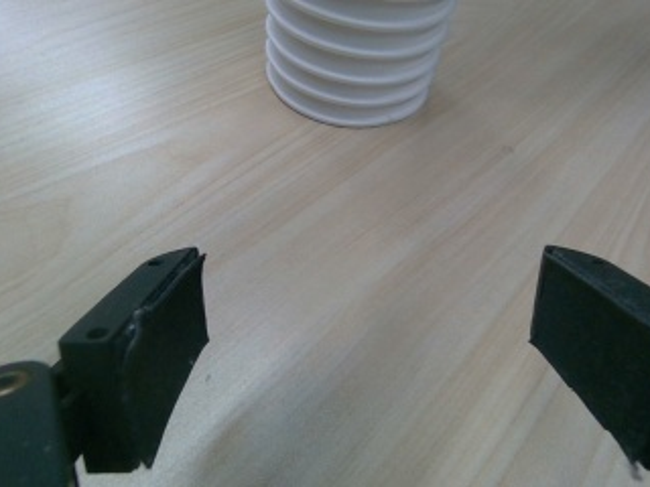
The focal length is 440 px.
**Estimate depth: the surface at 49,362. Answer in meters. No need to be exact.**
about 0.13 m

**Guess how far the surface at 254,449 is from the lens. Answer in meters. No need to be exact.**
about 0.12 m

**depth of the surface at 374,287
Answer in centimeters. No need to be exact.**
about 16 cm

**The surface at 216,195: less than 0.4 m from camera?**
yes

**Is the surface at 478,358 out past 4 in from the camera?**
yes

